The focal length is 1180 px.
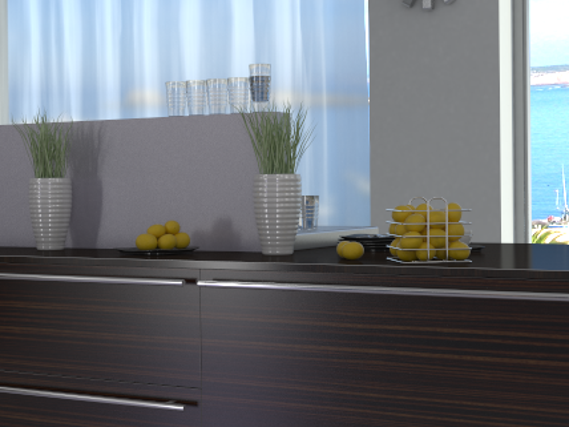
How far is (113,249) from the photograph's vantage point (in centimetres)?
400

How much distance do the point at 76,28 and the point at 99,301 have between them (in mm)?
4531

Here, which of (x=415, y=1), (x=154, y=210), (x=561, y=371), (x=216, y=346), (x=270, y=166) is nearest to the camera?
(x=561, y=371)

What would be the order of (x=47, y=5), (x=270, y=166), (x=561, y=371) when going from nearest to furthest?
(x=561, y=371) < (x=270, y=166) < (x=47, y=5)

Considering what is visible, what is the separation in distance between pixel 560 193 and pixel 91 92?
3.08m

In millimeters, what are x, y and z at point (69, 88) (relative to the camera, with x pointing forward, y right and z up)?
(7794, -1435, 836)

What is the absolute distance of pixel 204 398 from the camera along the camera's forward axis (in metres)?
3.34

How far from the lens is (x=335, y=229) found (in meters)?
4.18

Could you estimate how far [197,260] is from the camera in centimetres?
337

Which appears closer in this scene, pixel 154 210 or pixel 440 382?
pixel 440 382

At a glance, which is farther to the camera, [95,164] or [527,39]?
[527,39]

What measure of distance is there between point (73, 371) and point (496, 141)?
3445mm

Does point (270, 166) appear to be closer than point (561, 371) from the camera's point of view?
No

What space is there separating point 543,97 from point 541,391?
3874 millimetres

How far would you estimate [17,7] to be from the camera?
7.97 meters

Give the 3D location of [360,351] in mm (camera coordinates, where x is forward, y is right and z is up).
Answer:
(3114, 198, -362)

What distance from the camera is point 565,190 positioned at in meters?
6.50

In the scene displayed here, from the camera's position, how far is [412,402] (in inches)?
120

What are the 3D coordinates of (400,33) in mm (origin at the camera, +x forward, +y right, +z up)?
(6609, 644, 1000)

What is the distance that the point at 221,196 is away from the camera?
3842 millimetres

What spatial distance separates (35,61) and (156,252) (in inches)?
182

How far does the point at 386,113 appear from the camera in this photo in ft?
21.9

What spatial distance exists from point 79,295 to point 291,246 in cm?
66
